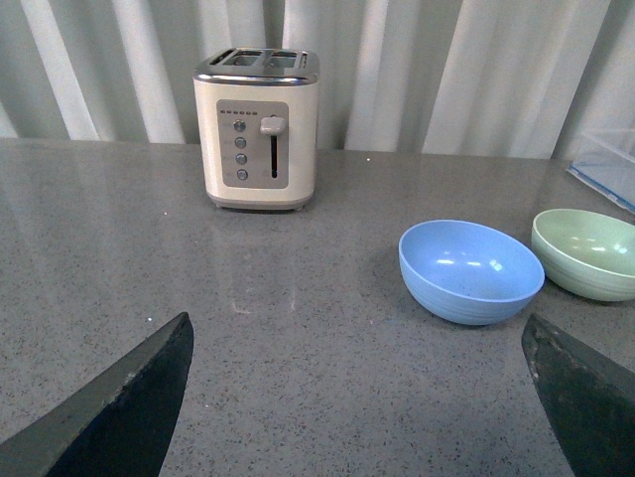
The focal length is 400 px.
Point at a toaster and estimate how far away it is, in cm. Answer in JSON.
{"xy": [256, 93], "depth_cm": 44.6}
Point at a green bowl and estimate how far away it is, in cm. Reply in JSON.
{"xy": [585, 248], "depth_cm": 46.3}
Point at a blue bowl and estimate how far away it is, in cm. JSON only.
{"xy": [466, 270], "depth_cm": 42.7}
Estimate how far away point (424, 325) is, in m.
0.37
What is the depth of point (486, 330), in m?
0.37
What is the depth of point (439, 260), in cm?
43.4
